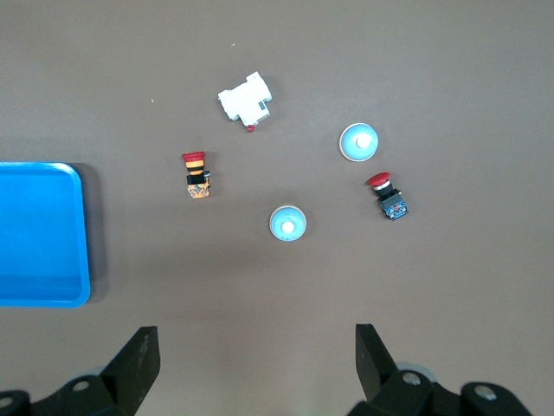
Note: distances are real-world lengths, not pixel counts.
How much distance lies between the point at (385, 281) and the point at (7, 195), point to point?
70.7 cm
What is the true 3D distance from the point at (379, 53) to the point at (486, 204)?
31.8 cm
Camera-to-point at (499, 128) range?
56.1 cm
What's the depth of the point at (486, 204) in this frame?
58.2 cm
